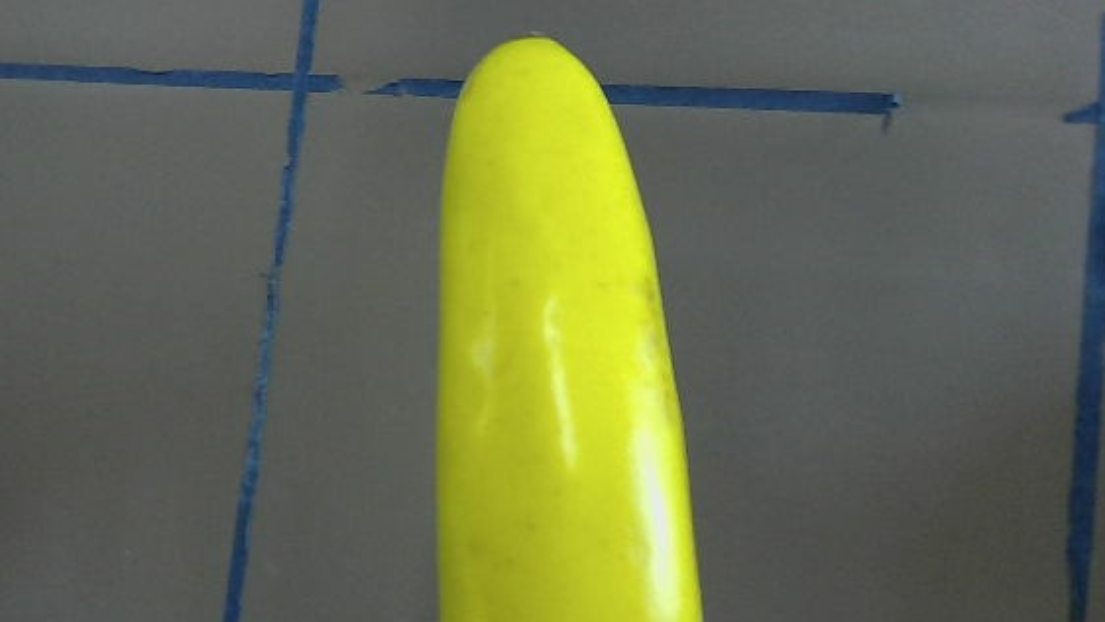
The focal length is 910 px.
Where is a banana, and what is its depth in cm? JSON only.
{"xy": [569, 559], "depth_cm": 12.4}
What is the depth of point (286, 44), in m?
0.517
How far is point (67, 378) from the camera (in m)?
0.537
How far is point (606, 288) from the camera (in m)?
0.140
